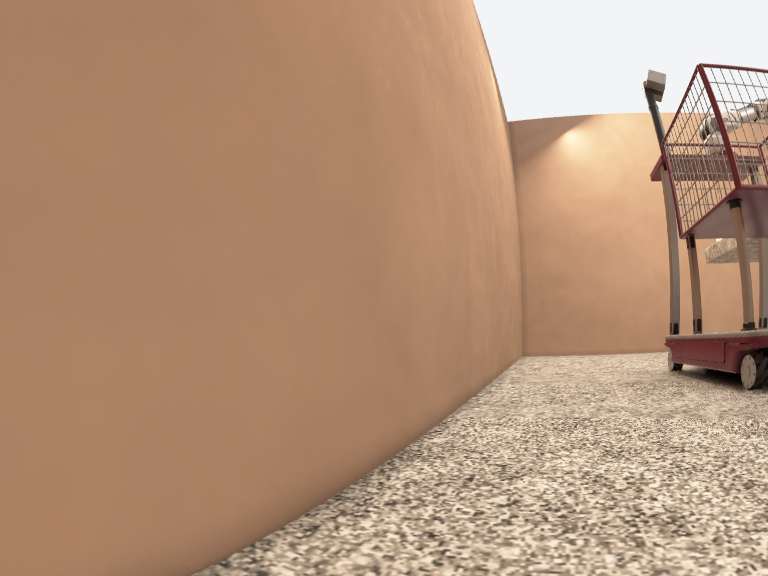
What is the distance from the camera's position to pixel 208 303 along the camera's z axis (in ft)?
0.712

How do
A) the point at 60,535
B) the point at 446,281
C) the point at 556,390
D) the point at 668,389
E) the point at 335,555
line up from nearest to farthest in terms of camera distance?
the point at 60,535 < the point at 335,555 < the point at 446,281 < the point at 668,389 < the point at 556,390

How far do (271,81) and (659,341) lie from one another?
351.2cm

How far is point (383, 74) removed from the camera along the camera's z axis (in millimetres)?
491

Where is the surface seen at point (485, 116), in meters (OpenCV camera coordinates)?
(0.473, -0.799, 1.628)

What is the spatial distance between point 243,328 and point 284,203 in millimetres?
105

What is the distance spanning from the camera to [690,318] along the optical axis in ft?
8.512

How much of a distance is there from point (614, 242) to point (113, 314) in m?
3.573

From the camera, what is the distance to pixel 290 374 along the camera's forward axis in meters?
0.289

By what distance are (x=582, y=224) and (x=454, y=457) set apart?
3.231 meters

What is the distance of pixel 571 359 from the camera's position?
2506 mm

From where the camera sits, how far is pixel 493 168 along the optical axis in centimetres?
170.7

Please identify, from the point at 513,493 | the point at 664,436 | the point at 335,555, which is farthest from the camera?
the point at 664,436

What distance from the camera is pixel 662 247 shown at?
2770 millimetres

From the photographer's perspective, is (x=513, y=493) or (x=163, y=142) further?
(x=513, y=493)

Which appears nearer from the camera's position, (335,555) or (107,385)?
(107,385)

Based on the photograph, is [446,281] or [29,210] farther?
[446,281]

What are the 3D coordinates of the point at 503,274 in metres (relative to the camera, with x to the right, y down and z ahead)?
(0.578, -0.065, 1.798)

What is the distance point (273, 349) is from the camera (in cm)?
27.2

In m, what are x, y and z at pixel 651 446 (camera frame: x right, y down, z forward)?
(0.368, 0.218, 0.408)

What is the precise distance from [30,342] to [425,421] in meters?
0.565

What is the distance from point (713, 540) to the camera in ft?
0.528

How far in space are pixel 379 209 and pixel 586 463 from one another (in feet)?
1.328
